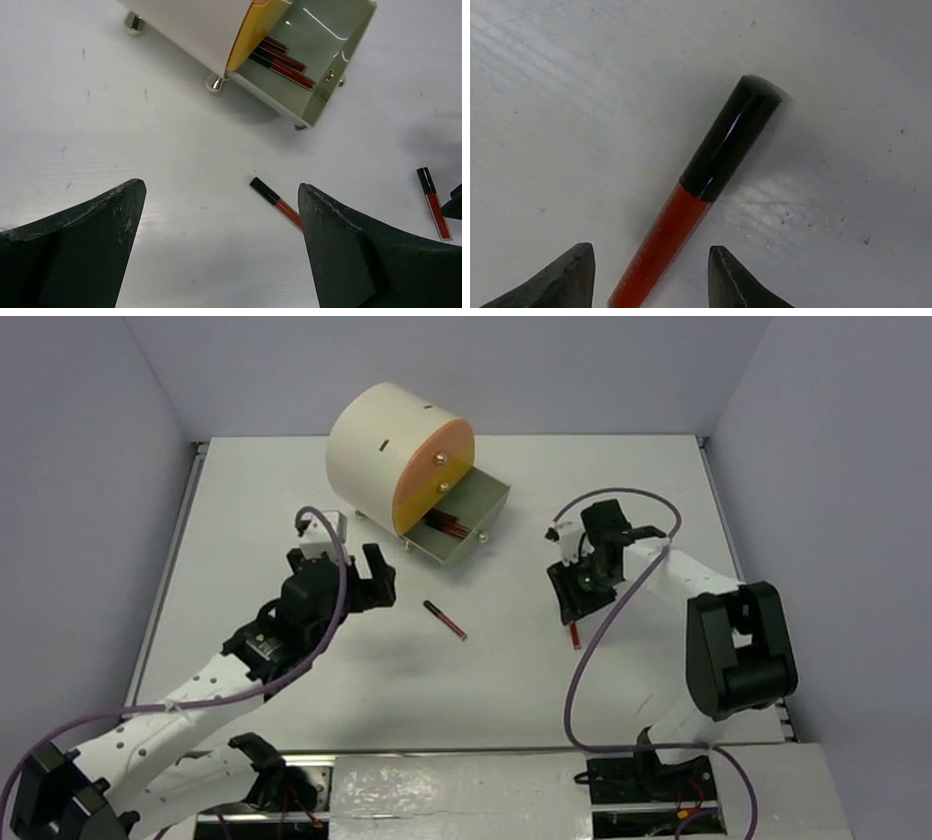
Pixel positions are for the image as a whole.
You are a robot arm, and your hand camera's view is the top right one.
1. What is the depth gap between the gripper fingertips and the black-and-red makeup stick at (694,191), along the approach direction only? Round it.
2 centimeters from the fingertips.
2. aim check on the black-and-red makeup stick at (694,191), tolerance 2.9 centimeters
Yes.
